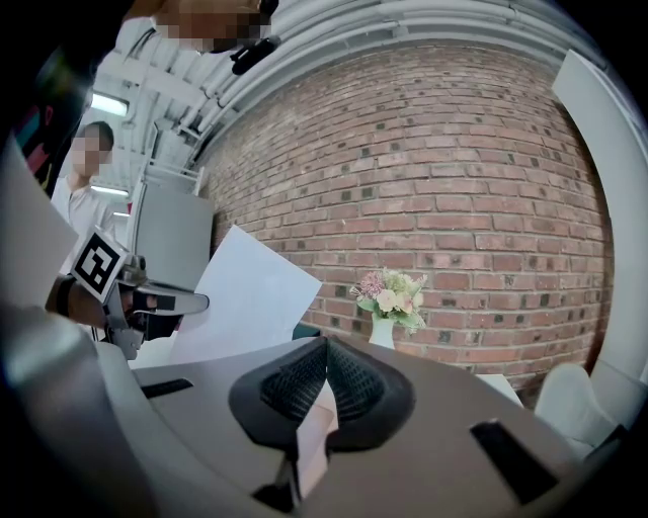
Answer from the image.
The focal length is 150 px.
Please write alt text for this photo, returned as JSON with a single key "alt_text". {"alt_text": "Fisheye view from a gripper with dark jaws, showing a white sheet, a marker-tagged device on the left, and a vase of flowers against a brick wall."}
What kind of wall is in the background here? The background is a reddish brick wall.
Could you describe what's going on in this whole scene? A gripper with dark, textured jaws is in the foreground, while another handheld device with a black-and-white square marker is on the left next to a large white sheet. Behind them, a white vase of pink and cream flowers stands in front of a brick wall. A person in a white top is in the background on the left, beneath a ceiling with exposed white pipes.
Length of the straight line joining the sheet near (243,294) and the surface at (459,259)? In inches, please. Return JSON. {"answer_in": 22.2}
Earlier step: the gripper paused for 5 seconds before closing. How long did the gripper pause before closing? 5 seconds
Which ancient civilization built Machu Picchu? Machu Picchu was built by the Inca civilization.
